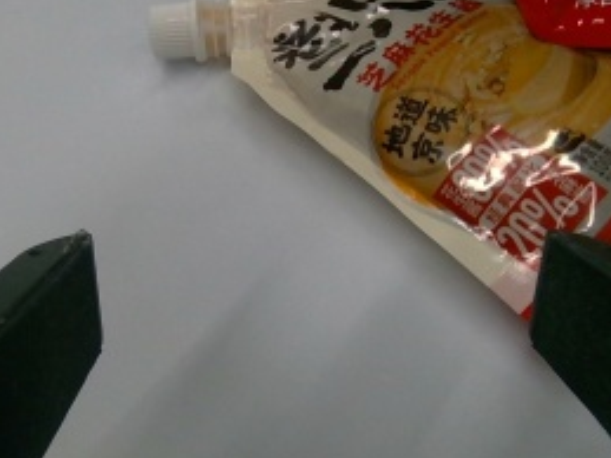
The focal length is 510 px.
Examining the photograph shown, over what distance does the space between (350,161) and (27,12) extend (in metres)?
0.155

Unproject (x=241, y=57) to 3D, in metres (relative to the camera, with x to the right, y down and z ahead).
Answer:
(-0.020, -0.054, 0.161)

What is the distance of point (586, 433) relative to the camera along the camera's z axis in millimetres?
113

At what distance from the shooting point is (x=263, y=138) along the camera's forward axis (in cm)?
15.7

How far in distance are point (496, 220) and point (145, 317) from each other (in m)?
0.092

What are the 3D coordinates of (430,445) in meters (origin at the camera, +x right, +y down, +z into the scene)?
(0.027, 0.047, 0.114)

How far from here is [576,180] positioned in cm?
12.0

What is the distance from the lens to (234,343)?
0.421 feet

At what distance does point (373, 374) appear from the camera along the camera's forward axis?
0.400ft

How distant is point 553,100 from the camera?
5.10 inches

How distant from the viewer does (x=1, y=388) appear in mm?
63

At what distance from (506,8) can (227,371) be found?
5.12 inches

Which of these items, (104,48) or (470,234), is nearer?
(470,234)

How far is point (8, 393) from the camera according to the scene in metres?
0.064

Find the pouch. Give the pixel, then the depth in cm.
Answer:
(472, 121), 13.1 cm

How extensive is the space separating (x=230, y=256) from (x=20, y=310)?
7.4 centimetres

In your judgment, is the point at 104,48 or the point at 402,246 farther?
the point at 104,48

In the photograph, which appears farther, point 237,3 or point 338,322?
point 237,3
